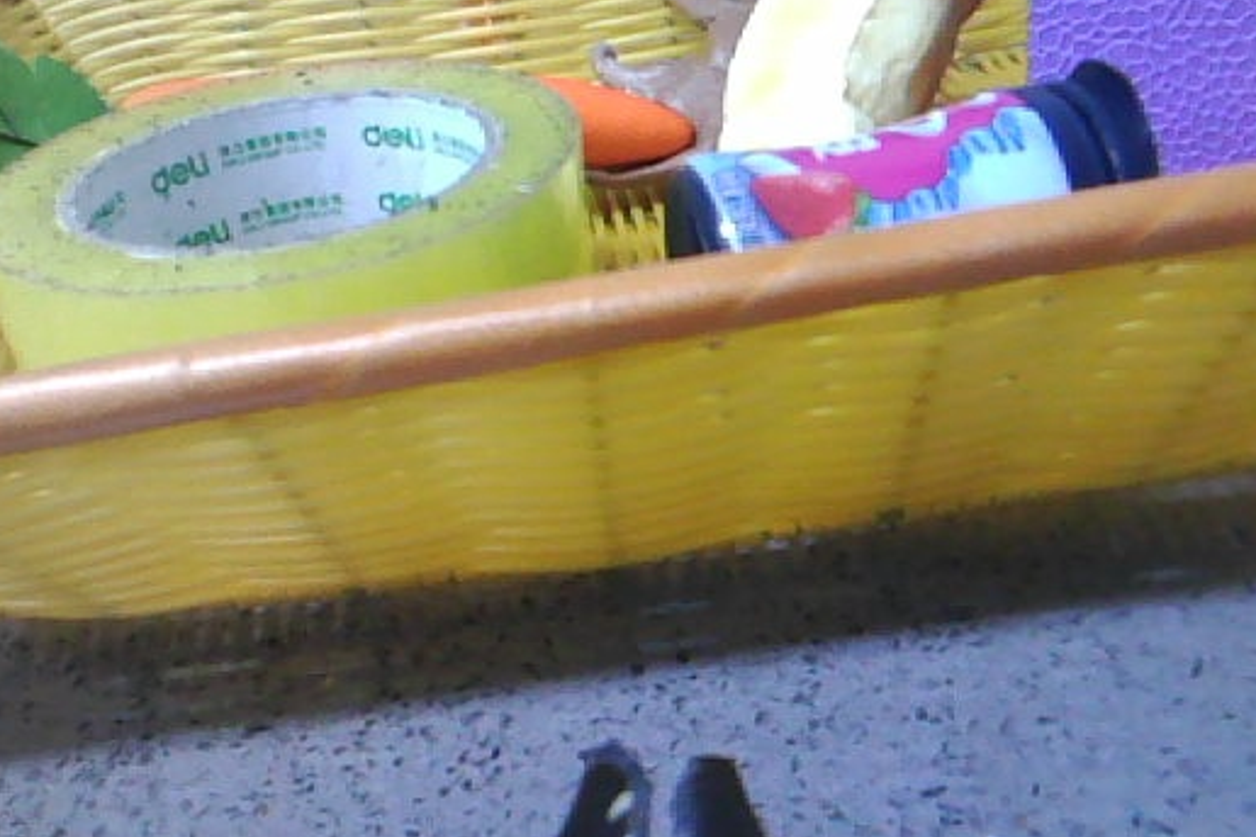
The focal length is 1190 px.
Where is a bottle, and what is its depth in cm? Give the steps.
Position in the image: (1035, 142)
Endpoints: (667, 209), (1144, 114)
Apparent span = sqrt((1144 - 667)**2 + (209 - 114)**2) = 486 px
Real span ~ 8.3 cm
Distance = focal length * real span / apparent span = 1190 * 8.3 / 486 = 20.3 cm
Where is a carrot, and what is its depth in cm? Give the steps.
Position in the image: (629, 130)
Endpoints: (599, 169), (621, 92)
Apparent span = sqrt((621 - 599)**2 + (169 - 92)**2) = 80 px
Real span ~ 2.0 cm
Distance = focal length * real span / apparent span = 1190 * 2.0 / 80 = 29.8 cm
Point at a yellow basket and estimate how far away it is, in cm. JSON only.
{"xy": [1186, 324], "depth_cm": 15.4}
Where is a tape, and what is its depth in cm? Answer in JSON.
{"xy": [283, 198], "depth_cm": 26.4}
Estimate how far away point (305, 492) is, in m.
0.161
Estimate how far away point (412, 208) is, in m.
0.200
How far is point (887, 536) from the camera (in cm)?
20.6
